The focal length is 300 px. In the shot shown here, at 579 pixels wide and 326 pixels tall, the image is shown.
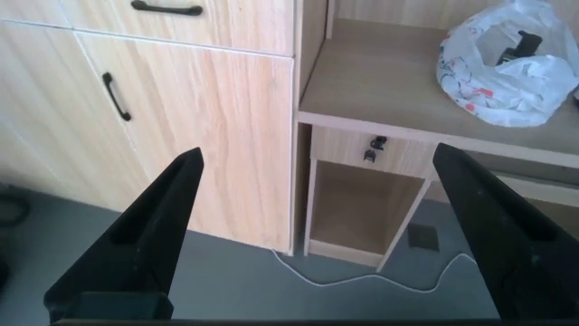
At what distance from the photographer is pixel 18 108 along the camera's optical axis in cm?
78.7

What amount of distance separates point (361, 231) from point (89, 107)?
87.9 cm

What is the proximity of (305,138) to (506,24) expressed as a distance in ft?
1.660

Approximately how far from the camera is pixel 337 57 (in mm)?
708

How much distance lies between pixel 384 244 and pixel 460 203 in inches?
37.54

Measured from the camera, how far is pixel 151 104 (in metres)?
0.660

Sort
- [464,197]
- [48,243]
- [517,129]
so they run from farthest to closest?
[48,243] > [517,129] > [464,197]

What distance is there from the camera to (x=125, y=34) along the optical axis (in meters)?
0.545

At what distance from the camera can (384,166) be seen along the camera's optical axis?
650mm

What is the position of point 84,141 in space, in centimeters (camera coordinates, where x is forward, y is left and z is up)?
(82.9, 57.3, 8.7)

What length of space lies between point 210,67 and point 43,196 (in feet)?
3.688

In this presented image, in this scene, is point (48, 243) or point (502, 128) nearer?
point (502, 128)

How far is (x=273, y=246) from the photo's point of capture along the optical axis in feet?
3.343

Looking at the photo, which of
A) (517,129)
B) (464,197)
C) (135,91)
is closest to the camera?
(464,197)

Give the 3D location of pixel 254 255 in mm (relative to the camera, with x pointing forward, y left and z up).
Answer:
(1091, 126, -304)

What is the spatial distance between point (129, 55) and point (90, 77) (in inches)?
5.49

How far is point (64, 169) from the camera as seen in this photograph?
38.38 inches

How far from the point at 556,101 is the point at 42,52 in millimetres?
1011

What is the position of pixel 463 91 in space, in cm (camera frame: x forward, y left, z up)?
(57.0, -33.6, 15.6)

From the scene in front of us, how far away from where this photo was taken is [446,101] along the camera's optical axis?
1.991 feet

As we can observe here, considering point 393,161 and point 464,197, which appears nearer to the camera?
point 464,197

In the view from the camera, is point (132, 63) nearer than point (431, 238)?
Yes

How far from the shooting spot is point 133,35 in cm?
54.2
